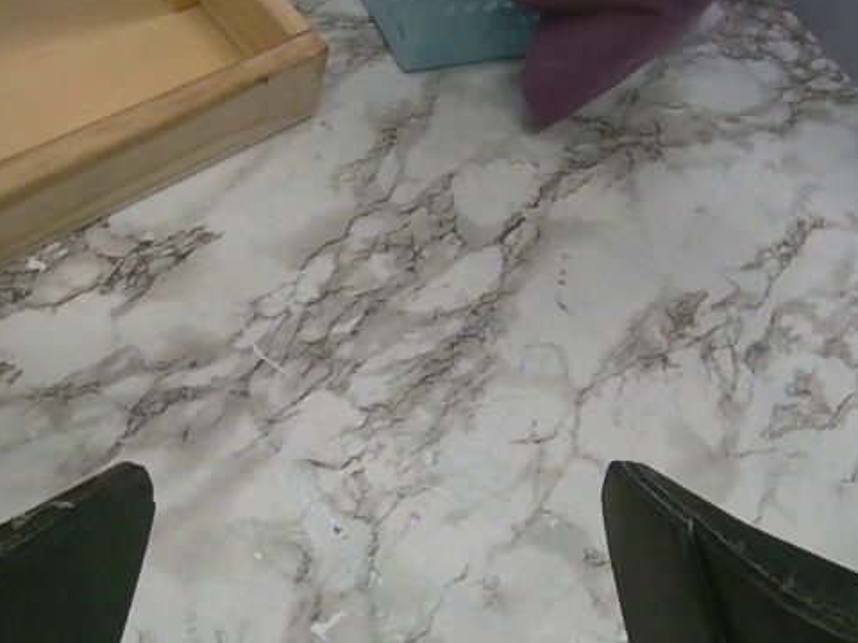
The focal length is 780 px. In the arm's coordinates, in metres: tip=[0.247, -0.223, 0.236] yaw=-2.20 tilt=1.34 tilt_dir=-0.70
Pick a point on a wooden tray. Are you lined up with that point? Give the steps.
Wooden tray: pixel (24, 77)
Where the gripper would land if lowered vertically: (251, 639)
Error right in the image ~ -0.147 m
Error up in the image ~ 0.280 m
Image right, in the arm's axes = (cos(yaw), sin(yaw)) = (cos(-2.20), sin(-2.20)) = (-0.589, -0.808)
Image up, in the arm's axes = (-sin(yaw), cos(yaw)) = (0.808, -0.589)
Move = error right * image right + error up * image up = -0.147 * (-0.589, -0.808) + 0.280 * (0.808, -0.589) = (0.313, -0.046) m
New position = tip + move = (0.247, -0.223) + (0.313, -0.046) = (0.560, -0.269) m
Distance to move = sqrt(0.313**2 + (-0.046)**2) = 0.316 m
Lined up (within 0.02 m)? 0.316 >= 0.02, so no
